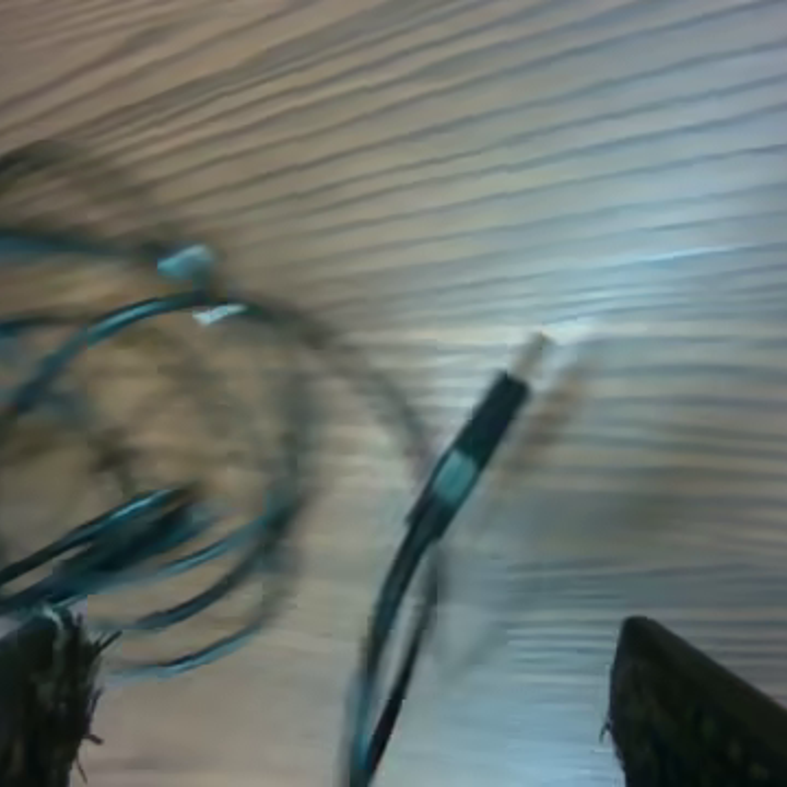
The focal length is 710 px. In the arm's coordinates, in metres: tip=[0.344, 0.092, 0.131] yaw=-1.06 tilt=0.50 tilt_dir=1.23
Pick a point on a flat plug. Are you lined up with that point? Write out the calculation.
Flat plug: pixel (482, 429)
Spot straight below the gripper: (511, 477)
Gap right in the image: about -0.010 m
Gap up in the image: about 0.016 m
Image right, in the arm's axes = (cos(yaw), sin(yaw)) = (cos(-1.06), sin(-1.06)) = (0.489, -0.872)
Image up, in the arm's axes = (-sin(yaw), cos(yaw)) = (0.872, 0.489)
Move = gap right * image right + gap up * image up = -0.010 * (0.489, -0.872) + 0.016 * (0.872, 0.489) = (0.009, 0.017) m
New position = tip + move = (0.344, 0.092) + (0.009, 0.017) = (0.353, 0.109) m
Distance to move = sqrt(0.009^2 + 0.017^2) = 0.019 m
Lined up (within 0.02 m)? 0.019 < 0.02, so yes
